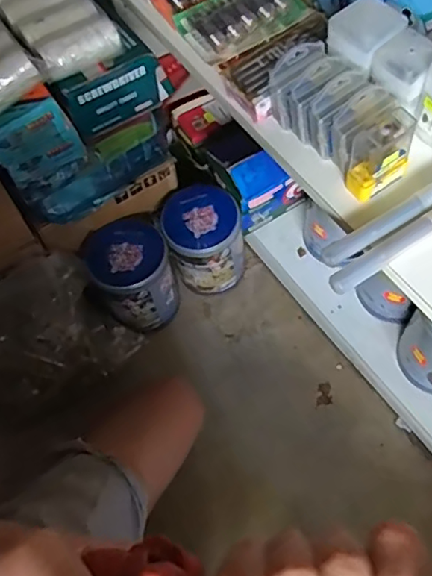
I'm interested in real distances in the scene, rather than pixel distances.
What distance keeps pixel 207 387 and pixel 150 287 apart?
7.55 inches

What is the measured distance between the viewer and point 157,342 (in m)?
0.895

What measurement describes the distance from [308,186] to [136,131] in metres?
0.264

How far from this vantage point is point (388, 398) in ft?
2.662

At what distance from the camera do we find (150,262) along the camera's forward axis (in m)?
0.786

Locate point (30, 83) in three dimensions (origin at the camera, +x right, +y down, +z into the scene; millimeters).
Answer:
(-201, -223, 606)

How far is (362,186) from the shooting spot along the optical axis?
1.802 feet

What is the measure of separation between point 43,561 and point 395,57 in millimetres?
521

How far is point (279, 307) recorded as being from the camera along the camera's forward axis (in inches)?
35.78

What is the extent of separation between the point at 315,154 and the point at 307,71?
0.087 metres

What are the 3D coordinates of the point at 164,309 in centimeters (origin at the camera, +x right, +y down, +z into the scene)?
(-7.8, 3.2, 86.2)

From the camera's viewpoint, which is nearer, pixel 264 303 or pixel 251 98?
pixel 251 98

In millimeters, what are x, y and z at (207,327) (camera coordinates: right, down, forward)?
(-14, 64, 904)

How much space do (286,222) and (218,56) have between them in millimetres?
343

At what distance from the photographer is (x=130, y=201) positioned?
0.813 m

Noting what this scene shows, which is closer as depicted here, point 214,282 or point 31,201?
point 31,201

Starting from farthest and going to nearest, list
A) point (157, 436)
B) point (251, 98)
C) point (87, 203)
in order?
point (87, 203) > point (157, 436) > point (251, 98)

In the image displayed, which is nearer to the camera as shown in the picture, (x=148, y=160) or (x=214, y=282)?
(x=148, y=160)

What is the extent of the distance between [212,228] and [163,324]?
0.191 metres

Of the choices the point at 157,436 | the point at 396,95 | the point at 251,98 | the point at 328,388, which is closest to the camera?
the point at 396,95

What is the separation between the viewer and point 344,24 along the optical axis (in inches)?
21.68

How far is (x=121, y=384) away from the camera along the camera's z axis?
0.871m

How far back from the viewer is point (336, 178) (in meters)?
0.582
